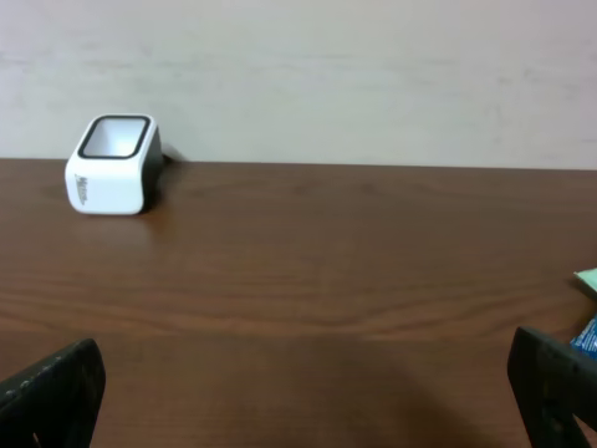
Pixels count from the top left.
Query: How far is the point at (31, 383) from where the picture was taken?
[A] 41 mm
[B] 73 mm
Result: B
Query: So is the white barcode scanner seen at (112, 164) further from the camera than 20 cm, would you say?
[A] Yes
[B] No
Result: A
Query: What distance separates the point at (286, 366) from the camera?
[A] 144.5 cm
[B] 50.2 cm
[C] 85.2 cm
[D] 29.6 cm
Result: D
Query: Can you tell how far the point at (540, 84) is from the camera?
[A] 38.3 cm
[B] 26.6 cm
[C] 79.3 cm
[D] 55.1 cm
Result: D
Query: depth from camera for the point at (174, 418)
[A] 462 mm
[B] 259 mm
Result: B
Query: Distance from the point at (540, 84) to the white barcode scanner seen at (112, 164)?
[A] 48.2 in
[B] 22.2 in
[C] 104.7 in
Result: B
